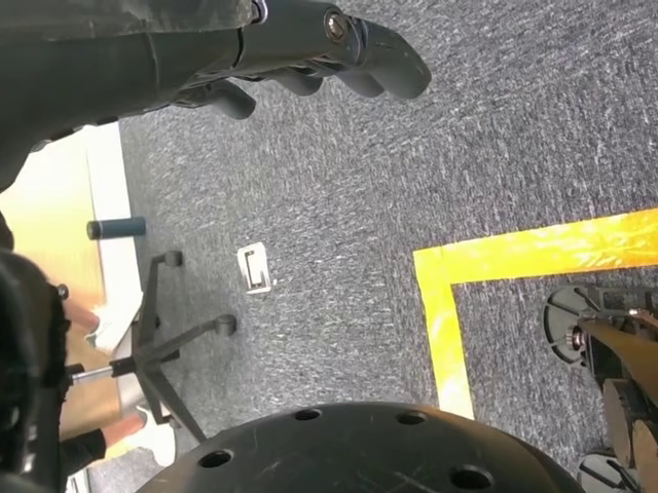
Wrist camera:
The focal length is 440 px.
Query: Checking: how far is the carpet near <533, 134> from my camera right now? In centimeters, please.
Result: The depth is 54.7 centimeters.
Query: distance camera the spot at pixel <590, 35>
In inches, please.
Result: About 19.5 inches.
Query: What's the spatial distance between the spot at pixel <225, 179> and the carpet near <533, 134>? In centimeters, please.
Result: The distance is about 72.0 centimeters.
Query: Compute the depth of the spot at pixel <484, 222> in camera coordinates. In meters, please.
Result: Its depth is about 0.602 meters.
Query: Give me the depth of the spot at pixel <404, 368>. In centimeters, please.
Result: It's roughly 72.7 centimeters from the lens.
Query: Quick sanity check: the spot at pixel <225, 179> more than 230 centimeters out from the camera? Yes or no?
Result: No
